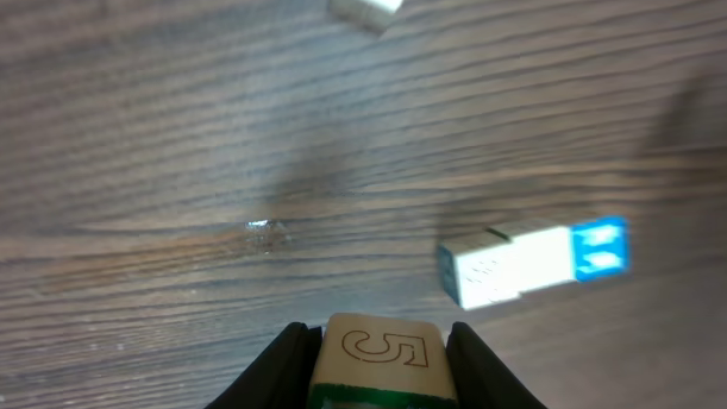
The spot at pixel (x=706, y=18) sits 9 in from the camera.
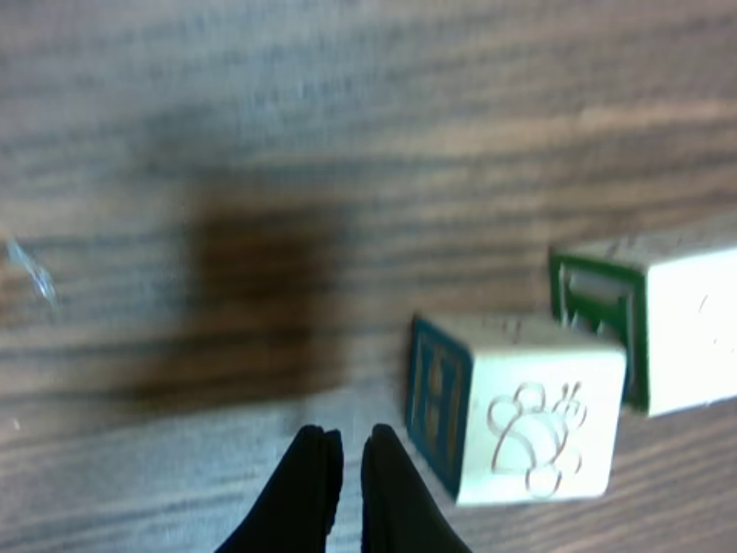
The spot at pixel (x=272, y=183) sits 4 in from the camera.
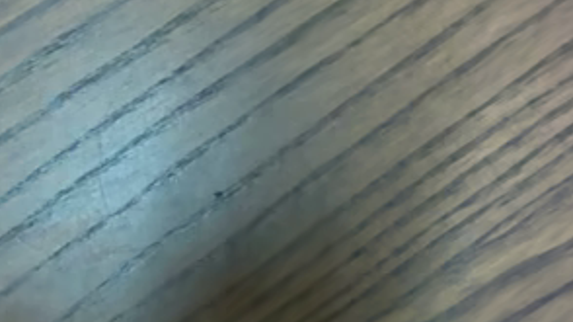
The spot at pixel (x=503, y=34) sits 6 in from the camera.
